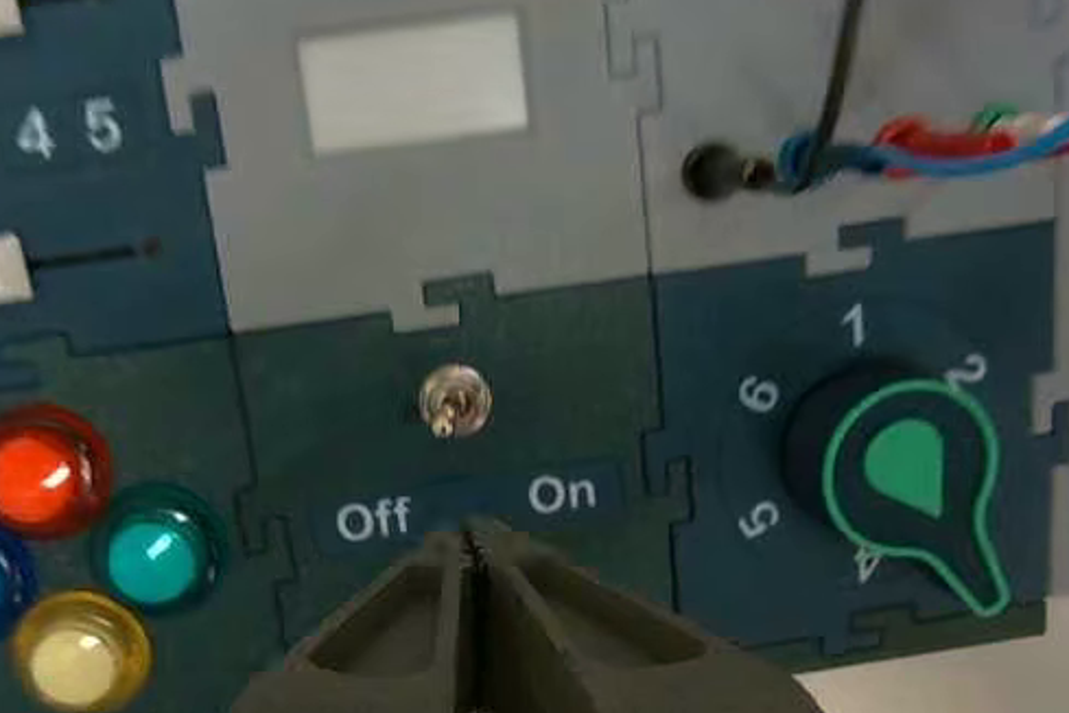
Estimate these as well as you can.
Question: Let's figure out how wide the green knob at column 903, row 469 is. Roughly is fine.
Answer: Side to side, the width of the green knob at column 903, row 469 is about 5 cm.

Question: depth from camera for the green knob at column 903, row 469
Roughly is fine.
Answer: The range from the camera to the green knob at column 903, row 469 is 22 cm.

